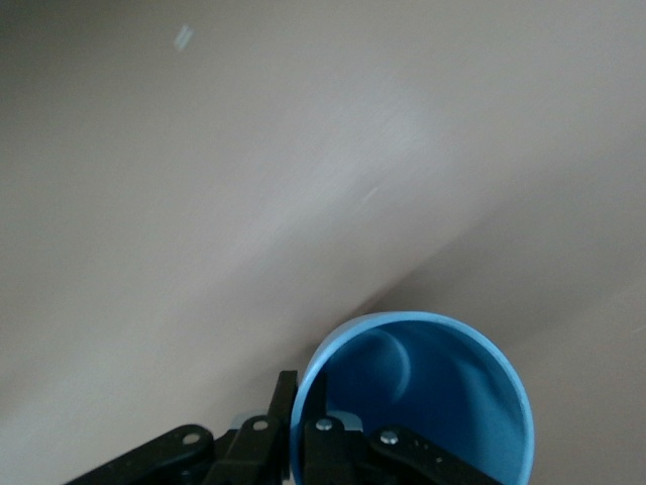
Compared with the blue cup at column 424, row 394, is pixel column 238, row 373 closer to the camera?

nope

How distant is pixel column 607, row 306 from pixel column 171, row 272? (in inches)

approx 9.9 inches

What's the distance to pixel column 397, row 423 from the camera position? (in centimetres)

Roughly 21.0 centimetres from the viewpoint.

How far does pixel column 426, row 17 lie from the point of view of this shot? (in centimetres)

Pixel column 426, row 17 sits about 21.2 centimetres away.

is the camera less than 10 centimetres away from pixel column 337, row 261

nope

